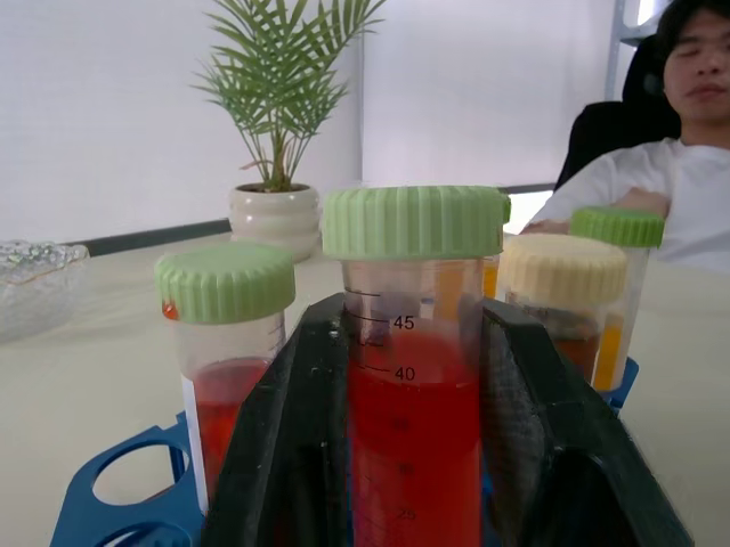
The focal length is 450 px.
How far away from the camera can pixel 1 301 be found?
322 mm

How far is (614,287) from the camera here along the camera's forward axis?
0.13 metres

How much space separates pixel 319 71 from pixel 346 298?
430 mm

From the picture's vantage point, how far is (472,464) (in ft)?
0.28

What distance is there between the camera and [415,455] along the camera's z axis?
85 mm

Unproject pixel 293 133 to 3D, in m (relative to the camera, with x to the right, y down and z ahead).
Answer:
(-0.080, -0.157, 0.496)

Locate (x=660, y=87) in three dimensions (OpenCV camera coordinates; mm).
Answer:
(570, -368, 866)

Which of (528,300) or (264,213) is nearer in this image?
(528,300)

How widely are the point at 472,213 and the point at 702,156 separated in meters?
0.99

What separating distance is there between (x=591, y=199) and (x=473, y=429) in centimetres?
92.7

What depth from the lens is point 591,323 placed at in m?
0.14

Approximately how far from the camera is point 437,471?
0.09m

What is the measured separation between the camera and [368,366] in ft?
0.28

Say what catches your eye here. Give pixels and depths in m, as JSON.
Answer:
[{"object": "red tube", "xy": [413, 376], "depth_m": 0.082}]

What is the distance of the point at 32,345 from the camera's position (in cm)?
31.8

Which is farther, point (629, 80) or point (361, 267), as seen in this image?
point (629, 80)

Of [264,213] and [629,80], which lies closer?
[264,213]
